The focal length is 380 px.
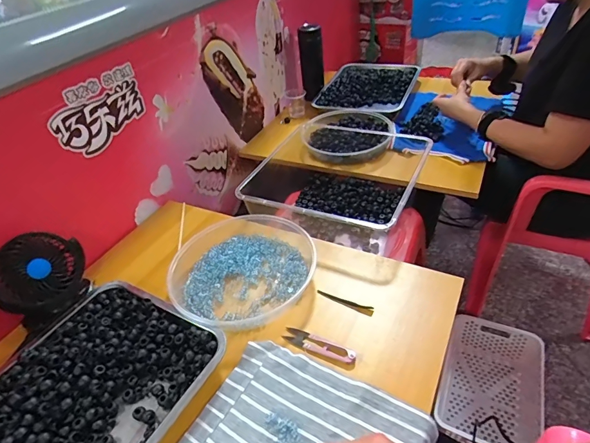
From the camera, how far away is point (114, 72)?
65.0cm

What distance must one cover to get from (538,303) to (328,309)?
2.913 ft

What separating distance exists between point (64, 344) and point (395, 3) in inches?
61.77

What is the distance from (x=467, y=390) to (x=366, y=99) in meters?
0.84

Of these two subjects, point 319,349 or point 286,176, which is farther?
point 286,176

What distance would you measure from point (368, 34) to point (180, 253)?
4.557 feet

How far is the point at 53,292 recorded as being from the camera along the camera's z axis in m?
0.56

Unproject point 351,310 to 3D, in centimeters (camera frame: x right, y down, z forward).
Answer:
(8.1, 12.7, 54.9)

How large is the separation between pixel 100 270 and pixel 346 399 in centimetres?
51.3

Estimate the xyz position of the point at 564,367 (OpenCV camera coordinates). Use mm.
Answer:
(696, 378, 990)

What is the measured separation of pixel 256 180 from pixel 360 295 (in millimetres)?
480

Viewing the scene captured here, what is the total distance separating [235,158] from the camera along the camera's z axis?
1013 mm

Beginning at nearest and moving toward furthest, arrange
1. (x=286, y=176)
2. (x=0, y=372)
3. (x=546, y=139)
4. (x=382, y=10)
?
(x=0, y=372)
(x=546, y=139)
(x=286, y=176)
(x=382, y=10)

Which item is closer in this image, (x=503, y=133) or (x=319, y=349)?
(x=319, y=349)

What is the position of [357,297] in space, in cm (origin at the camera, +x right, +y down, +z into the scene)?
(9.3, 11.2, 57.0)

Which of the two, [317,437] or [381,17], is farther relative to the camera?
[381,17]

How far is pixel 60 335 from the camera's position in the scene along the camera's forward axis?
52.5cm

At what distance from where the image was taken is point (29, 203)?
0.57m

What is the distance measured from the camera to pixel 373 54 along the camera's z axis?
5.602 ft

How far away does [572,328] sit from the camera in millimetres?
1068

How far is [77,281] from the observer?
2.038 feet

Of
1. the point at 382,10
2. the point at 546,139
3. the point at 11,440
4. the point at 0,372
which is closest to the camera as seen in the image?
the point at 11,440

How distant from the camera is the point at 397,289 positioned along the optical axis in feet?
1.86
